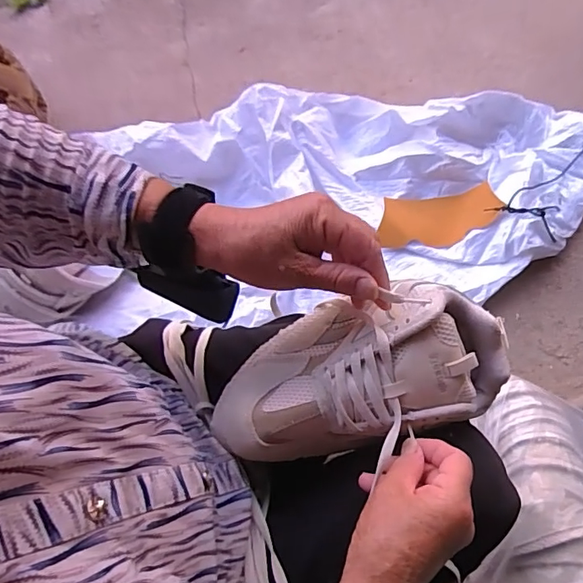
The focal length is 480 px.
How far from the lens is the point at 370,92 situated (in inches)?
42.61

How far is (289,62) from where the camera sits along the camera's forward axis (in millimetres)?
1152

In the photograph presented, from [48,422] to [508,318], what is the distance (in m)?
0.755

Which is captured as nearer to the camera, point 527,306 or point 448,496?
point 448,496

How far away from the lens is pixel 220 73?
1.161 meters

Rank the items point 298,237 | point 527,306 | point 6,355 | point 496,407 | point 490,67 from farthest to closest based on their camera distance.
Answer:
1. point 490,67
2. point 527,306
3. point 496,407
4. point 298,237
5. point 6,355

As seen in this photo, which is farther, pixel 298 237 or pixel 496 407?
pixel 496 407

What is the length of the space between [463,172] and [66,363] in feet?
2.713

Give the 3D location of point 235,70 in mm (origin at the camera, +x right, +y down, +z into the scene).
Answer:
(-100, -452, 1161)

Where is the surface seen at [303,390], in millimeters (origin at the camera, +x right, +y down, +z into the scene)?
(11, 78, 364)

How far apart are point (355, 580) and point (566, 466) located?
399 mm

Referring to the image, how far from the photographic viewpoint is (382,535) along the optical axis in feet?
0.874

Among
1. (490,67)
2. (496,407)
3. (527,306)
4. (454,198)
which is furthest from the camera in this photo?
(490,67)

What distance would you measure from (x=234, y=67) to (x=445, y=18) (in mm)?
485

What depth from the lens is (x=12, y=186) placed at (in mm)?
338

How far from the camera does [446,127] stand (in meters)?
0.940

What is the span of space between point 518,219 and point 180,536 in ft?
2.435

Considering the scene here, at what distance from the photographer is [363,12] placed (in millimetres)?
1186

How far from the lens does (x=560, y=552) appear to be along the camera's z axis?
1.446 ft

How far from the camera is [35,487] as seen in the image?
0.245 m

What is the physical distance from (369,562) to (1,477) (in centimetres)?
19.4

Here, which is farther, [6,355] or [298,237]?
[298,237]

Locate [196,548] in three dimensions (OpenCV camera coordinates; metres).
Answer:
(-0.062, 0.170, 0.304)
